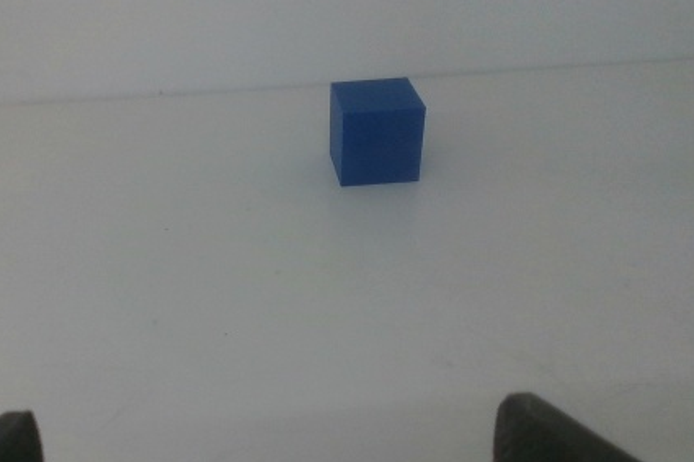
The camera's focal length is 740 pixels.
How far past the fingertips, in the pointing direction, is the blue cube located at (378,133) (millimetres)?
343 millimetres or so.
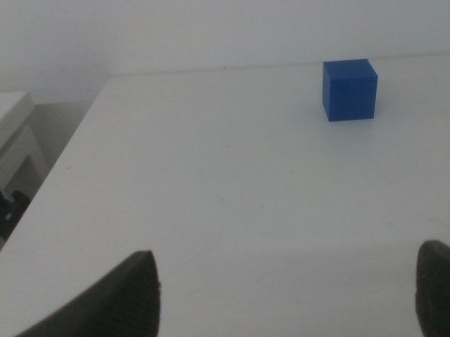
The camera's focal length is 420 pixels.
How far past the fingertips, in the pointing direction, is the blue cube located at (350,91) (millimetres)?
343 millimetres or so.
